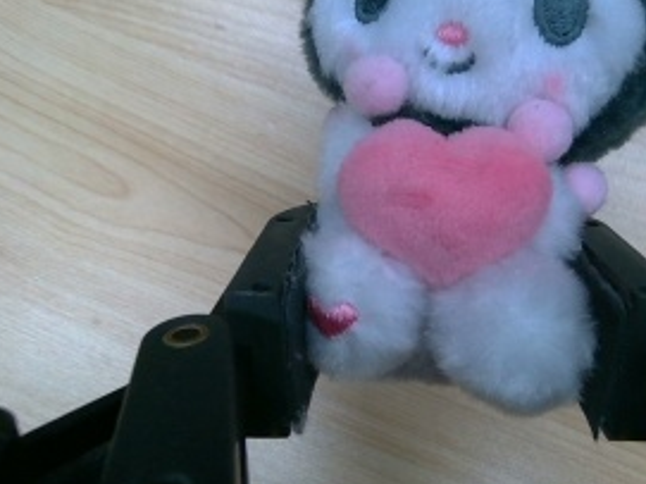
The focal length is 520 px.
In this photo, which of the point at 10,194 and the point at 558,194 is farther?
the point at 10,194

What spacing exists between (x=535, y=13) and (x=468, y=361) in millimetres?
47

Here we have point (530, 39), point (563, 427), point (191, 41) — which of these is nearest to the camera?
point (530, 39)

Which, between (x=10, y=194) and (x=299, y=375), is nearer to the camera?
(x=299, y=375)

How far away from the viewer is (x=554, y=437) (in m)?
0.15

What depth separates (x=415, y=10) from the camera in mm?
70

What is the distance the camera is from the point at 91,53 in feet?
0.58

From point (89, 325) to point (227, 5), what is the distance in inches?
4.34

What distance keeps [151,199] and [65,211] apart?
27 millimetres

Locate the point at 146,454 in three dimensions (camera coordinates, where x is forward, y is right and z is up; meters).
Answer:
(0.052, -0.016, -0.020)

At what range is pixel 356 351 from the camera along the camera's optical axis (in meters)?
0.07

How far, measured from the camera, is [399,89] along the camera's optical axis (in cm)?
7.1

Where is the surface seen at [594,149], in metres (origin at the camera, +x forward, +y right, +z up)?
(0.075, 0.042, 0.014)

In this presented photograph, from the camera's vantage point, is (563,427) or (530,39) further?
(563,427)

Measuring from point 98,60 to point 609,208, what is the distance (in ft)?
0.57

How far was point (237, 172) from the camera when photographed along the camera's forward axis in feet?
0.55

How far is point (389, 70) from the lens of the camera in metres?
0.07

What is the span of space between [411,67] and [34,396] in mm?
154

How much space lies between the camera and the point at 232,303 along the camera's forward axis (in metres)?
0.07

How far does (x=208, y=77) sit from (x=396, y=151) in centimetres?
12.2

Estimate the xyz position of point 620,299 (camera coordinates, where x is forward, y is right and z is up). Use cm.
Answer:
(6.9, 4.2, -0.8)

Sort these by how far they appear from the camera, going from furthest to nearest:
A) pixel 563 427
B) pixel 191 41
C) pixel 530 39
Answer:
pixel 191 41, pixel 563 427, pixel 530 39

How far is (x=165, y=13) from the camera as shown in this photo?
17.6 cm
